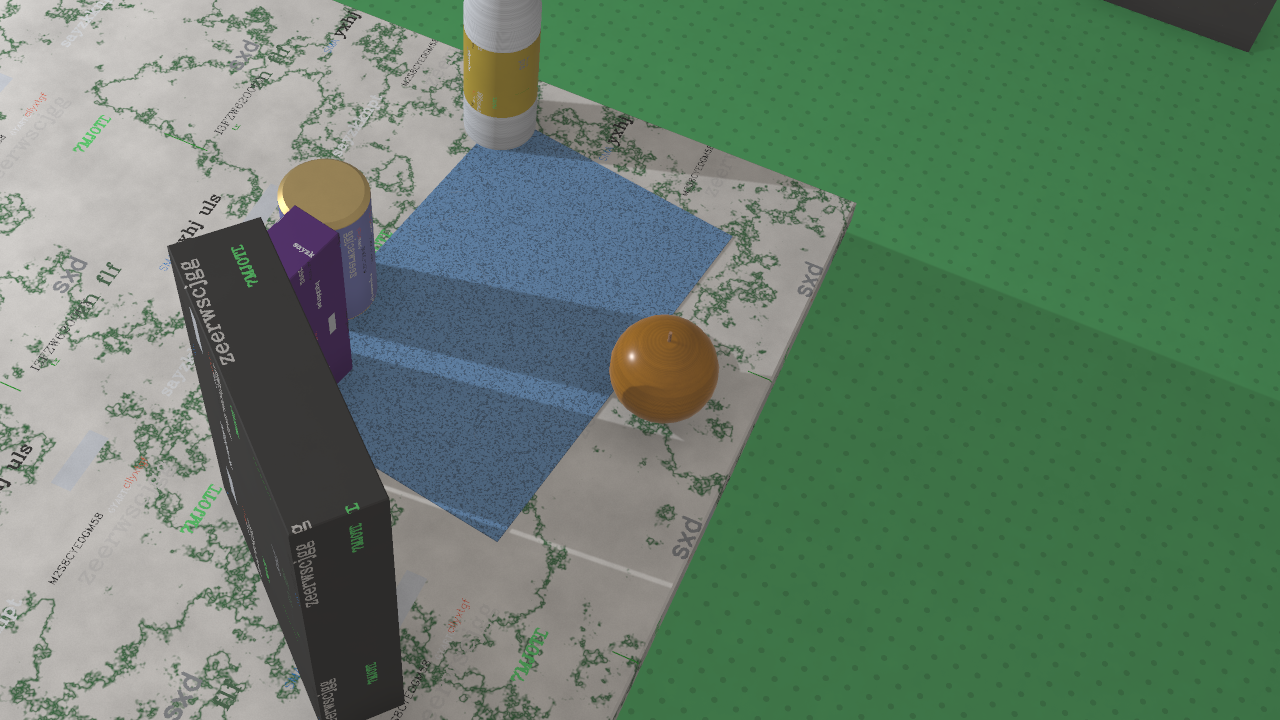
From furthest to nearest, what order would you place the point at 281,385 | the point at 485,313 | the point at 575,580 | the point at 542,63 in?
1. the point at 542,63
2. the point at 485,313
3. the point at 575,580
4. the point at 281,385

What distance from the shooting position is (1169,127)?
273.4cm

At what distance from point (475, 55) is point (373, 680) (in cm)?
50.4

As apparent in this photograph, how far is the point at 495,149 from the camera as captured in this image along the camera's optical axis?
4.692 feet

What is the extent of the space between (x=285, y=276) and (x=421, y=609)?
305mm

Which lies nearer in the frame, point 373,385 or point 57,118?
point 373,385

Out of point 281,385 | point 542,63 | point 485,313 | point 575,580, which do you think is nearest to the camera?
point 281,385

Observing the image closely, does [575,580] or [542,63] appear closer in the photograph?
[575,580]

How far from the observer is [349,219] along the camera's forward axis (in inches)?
48.37

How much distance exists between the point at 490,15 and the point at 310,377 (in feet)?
1.46

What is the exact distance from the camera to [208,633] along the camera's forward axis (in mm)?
1178

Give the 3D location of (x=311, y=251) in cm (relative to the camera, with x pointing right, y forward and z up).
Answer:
(-21.8, 115.2, 7.2)

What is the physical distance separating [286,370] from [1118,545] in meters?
1.60

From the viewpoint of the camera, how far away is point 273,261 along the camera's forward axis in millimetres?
1002

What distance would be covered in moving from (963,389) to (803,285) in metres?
1.10

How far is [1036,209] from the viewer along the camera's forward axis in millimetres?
2619

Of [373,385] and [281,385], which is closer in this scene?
[281,385]

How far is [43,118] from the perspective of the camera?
1410 mm

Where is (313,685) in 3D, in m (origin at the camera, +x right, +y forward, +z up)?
(-0.204, 1.086, -0.204)

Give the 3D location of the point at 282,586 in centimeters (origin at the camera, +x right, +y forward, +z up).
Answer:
(-21.6, 105.2, -13.7)

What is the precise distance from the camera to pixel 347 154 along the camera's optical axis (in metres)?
1.42

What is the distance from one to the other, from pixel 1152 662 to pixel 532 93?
4.141 feet

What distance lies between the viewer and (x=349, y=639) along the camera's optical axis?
3.417ft
